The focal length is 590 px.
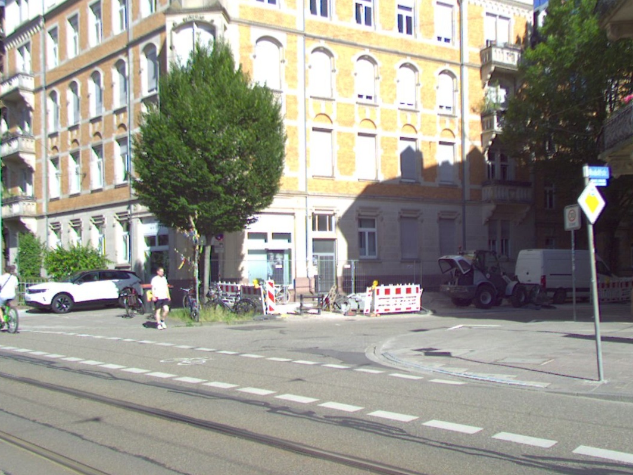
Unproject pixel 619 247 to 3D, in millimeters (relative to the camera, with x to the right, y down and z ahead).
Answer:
(19944, 675, 39087)

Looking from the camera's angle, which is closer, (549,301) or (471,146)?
(549,301)

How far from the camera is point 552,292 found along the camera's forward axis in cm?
2824

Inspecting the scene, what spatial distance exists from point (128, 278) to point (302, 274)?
25.9ft

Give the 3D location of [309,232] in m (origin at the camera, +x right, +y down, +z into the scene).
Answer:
(-0.33, -0.20, 28.68)

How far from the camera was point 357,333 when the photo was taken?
603 inches

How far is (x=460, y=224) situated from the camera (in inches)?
1298

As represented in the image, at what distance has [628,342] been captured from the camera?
1086 cm

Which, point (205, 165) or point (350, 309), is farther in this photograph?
point (350, 309)

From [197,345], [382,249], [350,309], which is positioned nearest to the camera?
[197,345]

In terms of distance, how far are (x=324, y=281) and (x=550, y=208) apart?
16.3m

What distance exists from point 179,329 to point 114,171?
54.1ft

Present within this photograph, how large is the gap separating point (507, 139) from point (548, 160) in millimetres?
2315

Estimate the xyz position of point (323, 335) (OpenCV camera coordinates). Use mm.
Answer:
(170, 2367, 14641)

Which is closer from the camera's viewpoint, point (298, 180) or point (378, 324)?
point (378, 324)

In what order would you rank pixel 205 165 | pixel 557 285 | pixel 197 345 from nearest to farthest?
pixel 197 345
pixel 205 165
pixel 557 285

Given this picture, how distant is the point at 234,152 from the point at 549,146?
1834cm

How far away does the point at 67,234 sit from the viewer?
34034 millimetres

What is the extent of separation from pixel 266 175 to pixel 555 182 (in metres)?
23.0

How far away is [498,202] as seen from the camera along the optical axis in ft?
108

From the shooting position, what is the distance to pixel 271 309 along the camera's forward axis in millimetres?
20455

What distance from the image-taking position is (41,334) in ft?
51.9

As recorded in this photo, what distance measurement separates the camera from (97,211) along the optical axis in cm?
3182
